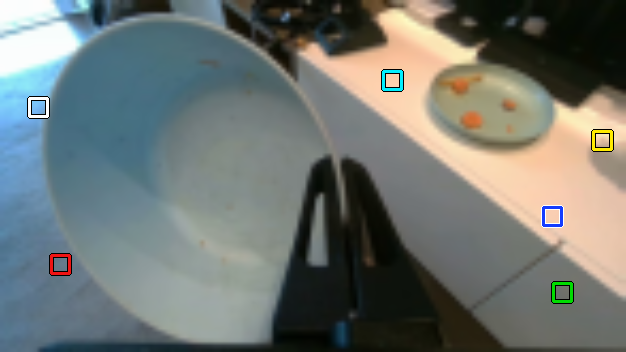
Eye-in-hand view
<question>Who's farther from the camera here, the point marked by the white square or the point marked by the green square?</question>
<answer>The point marked by the white square.</answer>
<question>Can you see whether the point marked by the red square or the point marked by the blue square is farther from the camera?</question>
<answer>The point marked by the red square.</answer>
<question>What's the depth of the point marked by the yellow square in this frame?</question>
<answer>49.5 cm.</answer>
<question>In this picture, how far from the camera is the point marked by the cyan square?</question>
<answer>60.1 cm.</answer>
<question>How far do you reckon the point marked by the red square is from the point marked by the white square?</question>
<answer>76.7 cm.</answer>
